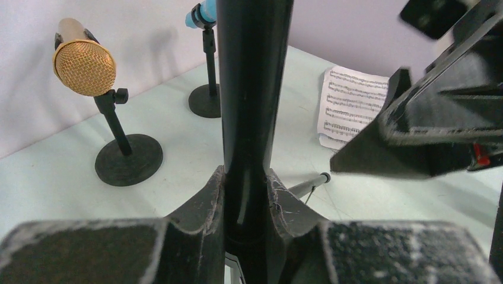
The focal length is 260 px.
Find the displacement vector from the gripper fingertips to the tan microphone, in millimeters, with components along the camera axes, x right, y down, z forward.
-142, -89, 64

